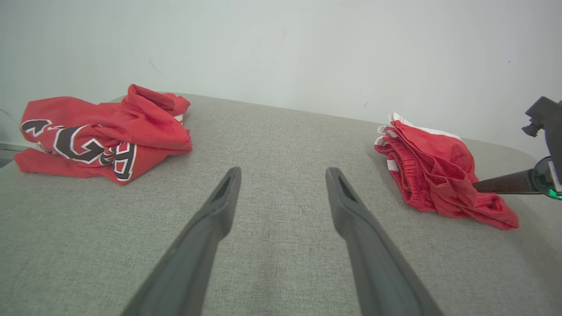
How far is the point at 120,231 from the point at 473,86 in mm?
822

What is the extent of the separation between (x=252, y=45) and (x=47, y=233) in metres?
0.47

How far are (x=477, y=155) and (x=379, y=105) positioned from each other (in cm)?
25.7

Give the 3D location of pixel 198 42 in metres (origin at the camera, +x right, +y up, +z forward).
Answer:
(-0.187, 0.251, 0.486)

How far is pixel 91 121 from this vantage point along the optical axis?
8.54 inches

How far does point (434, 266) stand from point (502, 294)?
0.07m

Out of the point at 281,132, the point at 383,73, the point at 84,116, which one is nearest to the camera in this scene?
the point at 84,116

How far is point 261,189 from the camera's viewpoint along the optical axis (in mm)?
228

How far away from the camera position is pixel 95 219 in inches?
7.05

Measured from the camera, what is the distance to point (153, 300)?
4.9 centimetres

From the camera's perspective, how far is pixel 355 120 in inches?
17.45

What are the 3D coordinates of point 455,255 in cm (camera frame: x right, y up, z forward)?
(17.5, -10.5, 20.6)

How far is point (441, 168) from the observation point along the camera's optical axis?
23.6 cm

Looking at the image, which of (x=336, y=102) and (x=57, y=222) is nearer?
(x=57, y=222)

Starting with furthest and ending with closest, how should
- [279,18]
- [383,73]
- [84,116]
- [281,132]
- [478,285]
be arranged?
[383,73]
[279,18]
[281,132]
[84,116]
[478,285]

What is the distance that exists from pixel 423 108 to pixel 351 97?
0.22 m

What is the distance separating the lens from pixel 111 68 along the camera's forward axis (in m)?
0.51

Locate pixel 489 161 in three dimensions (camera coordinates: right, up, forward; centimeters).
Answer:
(40.5, -2.0, 39.7)

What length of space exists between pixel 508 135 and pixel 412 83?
429mm

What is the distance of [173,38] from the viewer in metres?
0.48

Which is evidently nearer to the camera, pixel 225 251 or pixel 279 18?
pixel 225 251

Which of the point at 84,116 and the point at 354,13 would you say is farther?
the point at 354,13

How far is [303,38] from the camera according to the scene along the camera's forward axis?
493 mm
